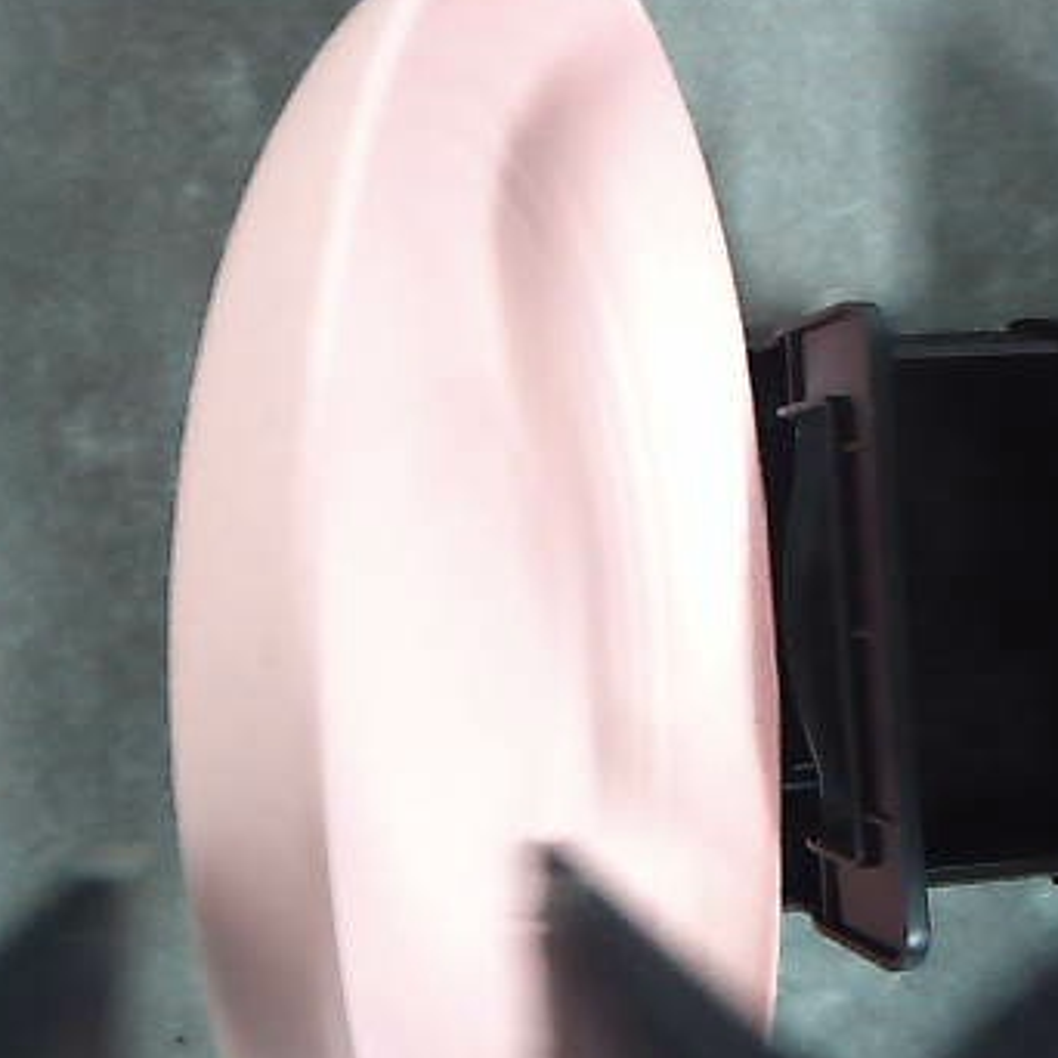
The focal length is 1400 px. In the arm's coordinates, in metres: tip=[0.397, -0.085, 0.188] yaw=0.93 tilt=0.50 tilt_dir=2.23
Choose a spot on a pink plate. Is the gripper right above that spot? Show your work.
Pink plate: pixel (474, 635)
Where the gripper would land: (341, 889)
Offset right in the picture ~ 0.035 m
Offset up in the picture ~ 0.028 m
Picture right, in the arm's axes = (cos(yaw), sin(yaw)) = (cos(0.93), sin(0.93)) = (0.598, 0.802)
Picture up, in the arm's axes = (-sin(yaw), cos(yaw)) = (-0.802, 0.598)
Move = offset right * picture right + offset up * picture up = 0.035 * (0.598, 0.802) + 0.028 * (-0.802, 0.598) = (-0.002, 0.045) m
New position = tip + move = (0.397, -0.085) + (-0.002, 0.045) = (0.395, -0.040) m
Length of the move = sqrt((-0.002)**2 + 0.045**2) = 0.045 m
Lined up (within 0.02 m)? 0.045 >= 0.02, so no
